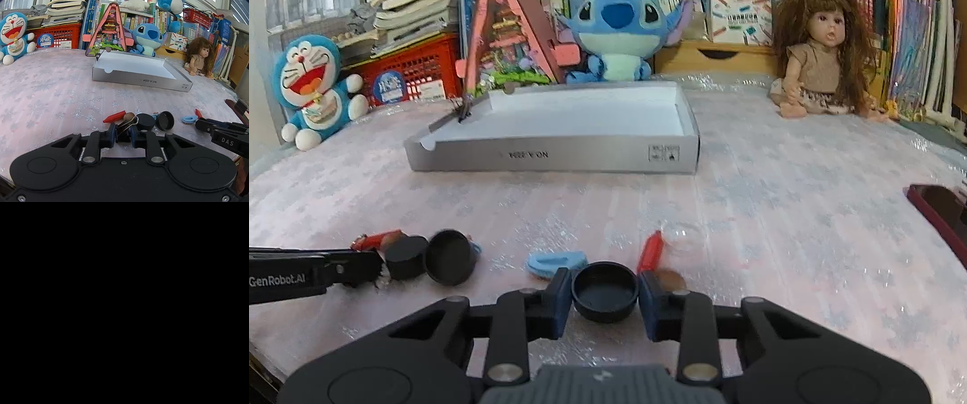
(1) Estimate depth: the binder clip at [126, 130]. I need it in millimetres.
Solution: 150 millimeters
(2) The spot at pixel [176, 16]: less than 260 millimeters from camera? Return a boolean.
Solution: False
(3) checking depth order, the spot at pixel [185, 120] or the spot at pixel [24, 113] nearer the camera?
Solution: The spot at pixel [24, 113]
(4) As seen in the photo, which lies farther from the camera: the spot at pixel [103, 39] or the spot at pixel [112, 98]?
Solution: The spot at pixel [103, 39]
